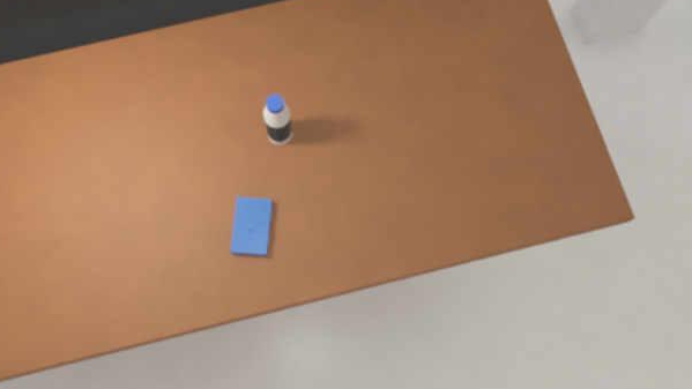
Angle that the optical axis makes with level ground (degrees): 71
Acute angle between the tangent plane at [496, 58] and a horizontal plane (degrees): 0
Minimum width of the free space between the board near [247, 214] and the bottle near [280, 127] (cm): 11
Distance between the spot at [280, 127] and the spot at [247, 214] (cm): 17
